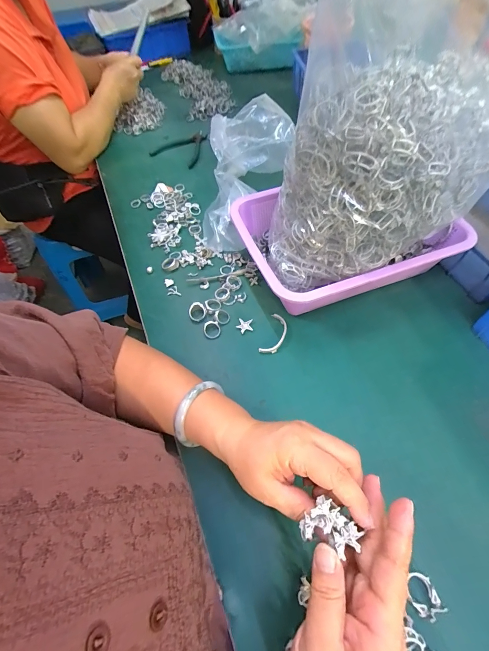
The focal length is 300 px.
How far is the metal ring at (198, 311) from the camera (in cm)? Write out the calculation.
Endpoints: (197, 301), (197, 322)
Real size ≈ 3.1 cm
Apparent size = 322 − 301 = 21 px
Distance = focal length × real size / apparent size = 300 × 3.1 / 21 = 44.3 cm
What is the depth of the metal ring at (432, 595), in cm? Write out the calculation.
Endpoints: (409, 573), (436, 619)
Real size ≈ 4.6 cm
Apparent size = √((436 − 409)² + (619 − 573)²) = 53 px
Distance = focal length × real size / apparent size = 300 × 4.6 / 53 = 26.0 cm
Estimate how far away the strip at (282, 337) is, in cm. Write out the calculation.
Endpoints: (280, 315), (264, 354)
Real size ≈ 5.8 cm
Apparent size = √((280 − 264)² + (354 − 315)²) = 42 px
Distance = focal length × real size / apparent size = 300 × 5.8 / 42 = 41.4 cm
